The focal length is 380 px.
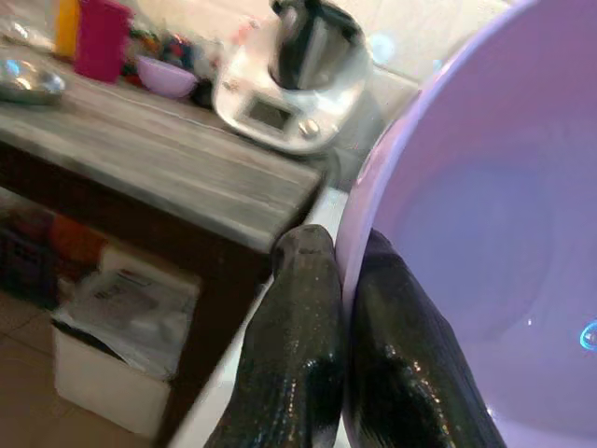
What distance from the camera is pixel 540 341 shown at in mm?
139

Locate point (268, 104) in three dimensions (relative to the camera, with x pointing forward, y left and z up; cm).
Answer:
(78.8, 6.4, 23.9)

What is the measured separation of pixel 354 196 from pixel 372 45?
96.0 cm

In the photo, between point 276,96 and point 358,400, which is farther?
point 276,96

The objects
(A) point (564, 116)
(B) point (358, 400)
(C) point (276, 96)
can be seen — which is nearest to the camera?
(B) point (358, 400)

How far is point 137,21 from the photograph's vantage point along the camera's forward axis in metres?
0.953

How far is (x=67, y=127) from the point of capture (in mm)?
479

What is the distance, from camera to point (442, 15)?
34.67 inches

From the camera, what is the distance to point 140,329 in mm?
839

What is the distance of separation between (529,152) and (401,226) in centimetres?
5.3

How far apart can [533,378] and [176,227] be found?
356mm

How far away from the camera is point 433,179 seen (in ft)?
0.381

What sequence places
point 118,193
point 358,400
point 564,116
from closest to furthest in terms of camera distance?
point 358,400 → point 564,116 → point 118,193

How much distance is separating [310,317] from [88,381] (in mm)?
997

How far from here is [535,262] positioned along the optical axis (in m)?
0.137

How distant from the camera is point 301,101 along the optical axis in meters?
0.793

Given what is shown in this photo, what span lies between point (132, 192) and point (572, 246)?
391 mm

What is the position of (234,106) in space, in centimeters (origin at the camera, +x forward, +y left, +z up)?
(78.3, 13.4, 23.2)

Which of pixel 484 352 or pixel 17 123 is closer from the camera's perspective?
pixel 484 352

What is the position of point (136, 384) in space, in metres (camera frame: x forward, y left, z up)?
(0.814, 0.354, -0.363)

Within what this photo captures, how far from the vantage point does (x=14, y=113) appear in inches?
17.98

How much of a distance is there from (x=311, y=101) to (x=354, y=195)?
29.49 inches

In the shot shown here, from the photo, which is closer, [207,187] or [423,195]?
[423,195]
